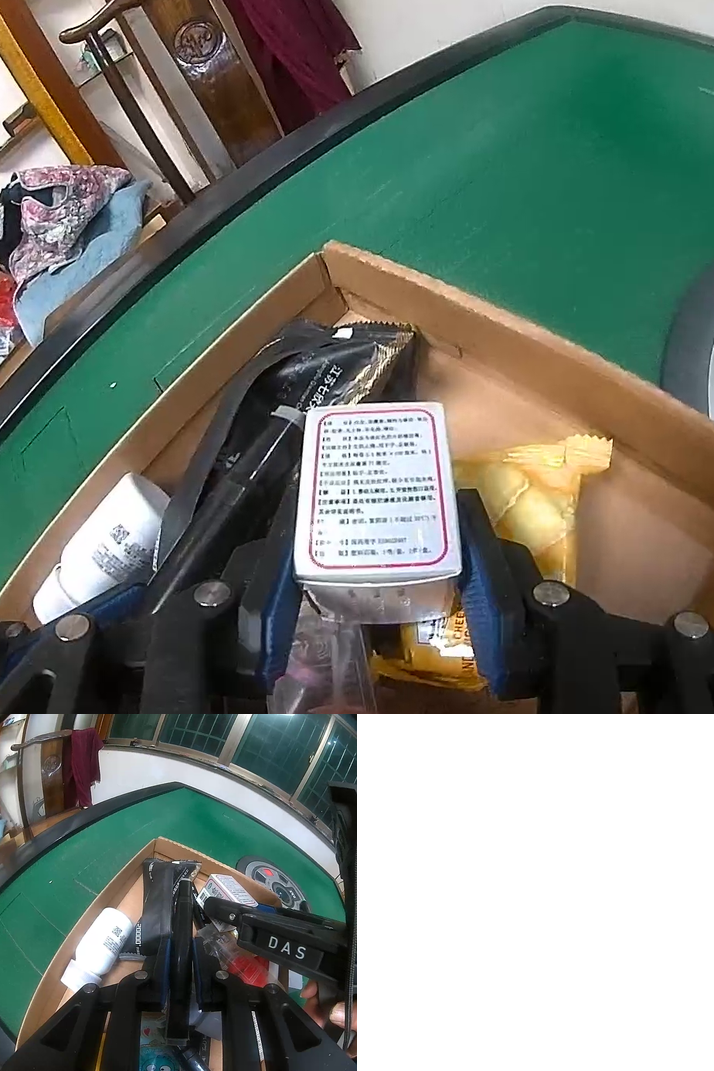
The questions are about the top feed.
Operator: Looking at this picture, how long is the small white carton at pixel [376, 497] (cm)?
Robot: roughly 5 centimeters
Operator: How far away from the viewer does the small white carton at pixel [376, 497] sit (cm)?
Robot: roughly 10 centimeters
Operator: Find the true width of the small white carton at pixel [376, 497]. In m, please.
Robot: roughly 0.03 meters
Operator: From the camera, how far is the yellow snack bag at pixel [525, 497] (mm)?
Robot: roughly 121 millimeters
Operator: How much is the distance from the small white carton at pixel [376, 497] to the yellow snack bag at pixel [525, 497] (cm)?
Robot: roughly 5 centimeters
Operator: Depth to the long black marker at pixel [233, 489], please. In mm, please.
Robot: roughly 132 millimeters
